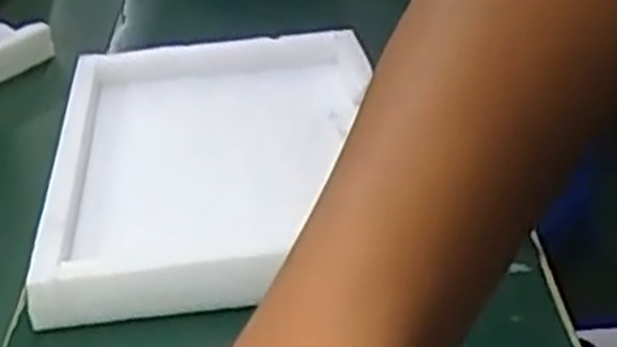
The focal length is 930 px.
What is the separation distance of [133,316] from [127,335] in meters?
0.015

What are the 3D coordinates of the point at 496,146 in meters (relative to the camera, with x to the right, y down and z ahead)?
(0.055, -0.008, 0.275)

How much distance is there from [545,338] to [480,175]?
39.4 cm

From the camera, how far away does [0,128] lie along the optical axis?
3.358 ft

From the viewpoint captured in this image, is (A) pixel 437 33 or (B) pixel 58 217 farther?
(B) pixel 58 217

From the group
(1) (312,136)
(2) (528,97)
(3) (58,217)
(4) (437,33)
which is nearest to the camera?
(4) (437,33)

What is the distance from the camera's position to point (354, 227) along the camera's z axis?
226 mm

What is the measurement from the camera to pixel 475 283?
26.3 centimetres

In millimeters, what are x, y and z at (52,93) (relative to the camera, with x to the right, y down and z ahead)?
(-301, -94, 1085)

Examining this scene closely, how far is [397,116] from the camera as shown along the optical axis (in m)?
0.246

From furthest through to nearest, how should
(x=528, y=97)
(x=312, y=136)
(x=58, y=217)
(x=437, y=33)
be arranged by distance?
(x=312, y=136)
(x=58, y=217)
(x=528, y=97)
(x=437, y=33)

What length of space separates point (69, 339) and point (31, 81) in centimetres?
48.1

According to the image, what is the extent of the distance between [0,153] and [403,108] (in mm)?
841

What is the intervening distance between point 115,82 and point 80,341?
339 millimetres

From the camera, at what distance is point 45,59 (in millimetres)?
1070

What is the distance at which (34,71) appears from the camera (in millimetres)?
1085

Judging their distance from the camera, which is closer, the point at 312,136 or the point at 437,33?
the point at 437,33

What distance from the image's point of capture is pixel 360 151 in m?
0.250

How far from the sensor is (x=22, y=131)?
41.04 inches

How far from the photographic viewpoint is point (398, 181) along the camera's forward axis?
23.5 cm

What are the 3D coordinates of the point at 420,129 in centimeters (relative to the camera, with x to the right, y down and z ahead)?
(2.9, -1.1, 24.3)

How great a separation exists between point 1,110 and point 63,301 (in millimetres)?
432
